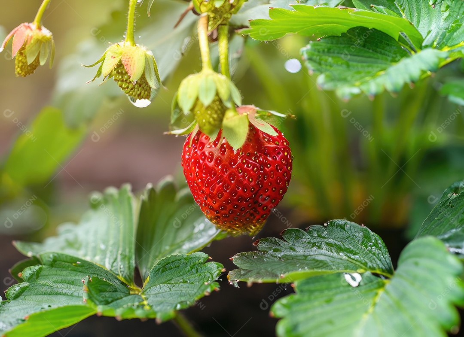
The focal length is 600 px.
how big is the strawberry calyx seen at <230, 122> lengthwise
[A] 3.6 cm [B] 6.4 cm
[A]
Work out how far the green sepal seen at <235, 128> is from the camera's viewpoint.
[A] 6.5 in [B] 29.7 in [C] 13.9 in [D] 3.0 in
[A]
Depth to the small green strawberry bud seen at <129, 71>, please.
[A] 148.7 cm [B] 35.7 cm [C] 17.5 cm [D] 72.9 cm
[C]
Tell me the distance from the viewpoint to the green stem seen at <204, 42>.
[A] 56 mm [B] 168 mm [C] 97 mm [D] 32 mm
[B]
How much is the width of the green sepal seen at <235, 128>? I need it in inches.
0.3 in
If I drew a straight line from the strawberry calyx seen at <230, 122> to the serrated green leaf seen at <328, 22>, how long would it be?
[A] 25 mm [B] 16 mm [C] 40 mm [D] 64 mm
[C]
